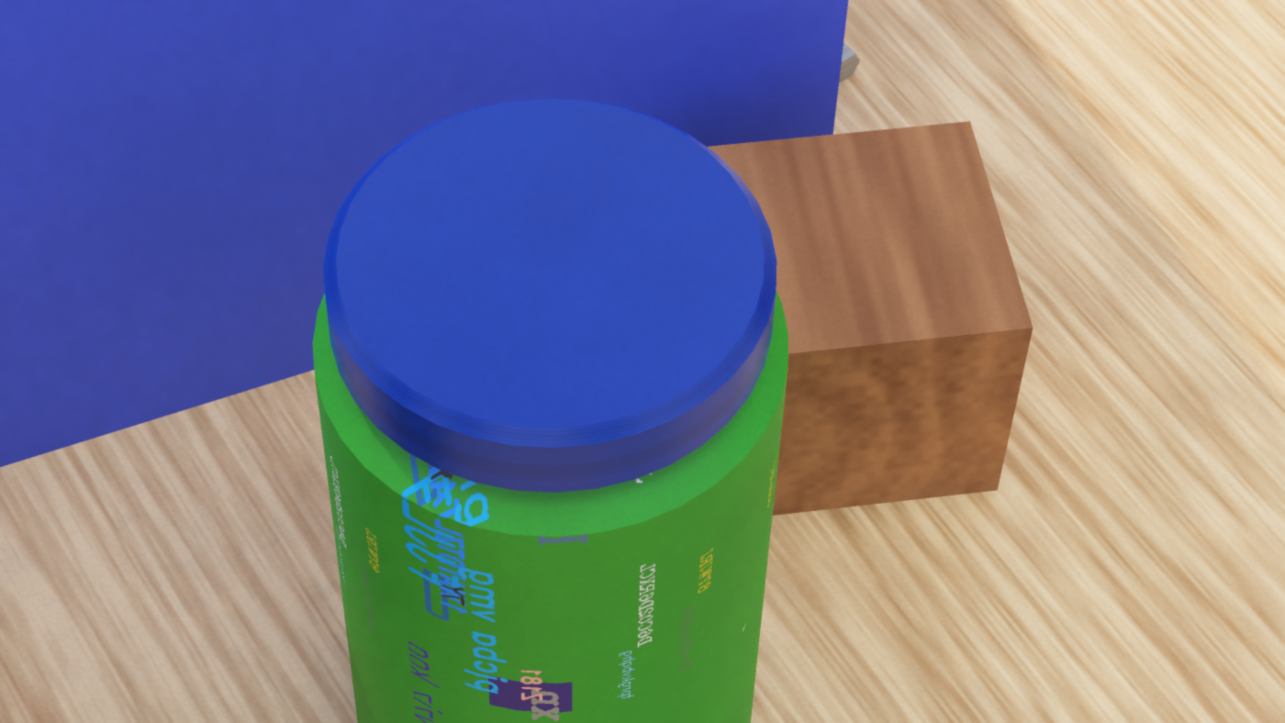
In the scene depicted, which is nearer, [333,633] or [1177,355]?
[333,633]

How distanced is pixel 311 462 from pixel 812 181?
0.119 metres

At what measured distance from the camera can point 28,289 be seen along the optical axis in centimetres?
51.6

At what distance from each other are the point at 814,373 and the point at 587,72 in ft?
0.251

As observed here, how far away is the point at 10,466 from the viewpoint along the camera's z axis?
0.553 meters

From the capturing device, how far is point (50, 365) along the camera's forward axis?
0.535 meters

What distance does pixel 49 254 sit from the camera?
51.1 cm

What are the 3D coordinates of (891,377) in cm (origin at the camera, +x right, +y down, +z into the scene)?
(4.8, 0.3, 51.8)

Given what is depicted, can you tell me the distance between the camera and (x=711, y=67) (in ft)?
1.794

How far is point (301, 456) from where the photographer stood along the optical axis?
1.824 ft

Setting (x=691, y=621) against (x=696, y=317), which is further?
(x=691, y=621)

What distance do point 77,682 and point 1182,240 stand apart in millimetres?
258

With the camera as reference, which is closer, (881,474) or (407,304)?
(407,304)

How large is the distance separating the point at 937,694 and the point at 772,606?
0.037m

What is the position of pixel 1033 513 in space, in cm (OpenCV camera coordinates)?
(8.0, 3.1, 55.1)

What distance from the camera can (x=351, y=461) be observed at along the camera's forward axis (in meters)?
0.400

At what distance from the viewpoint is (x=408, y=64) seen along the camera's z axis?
51.1cm
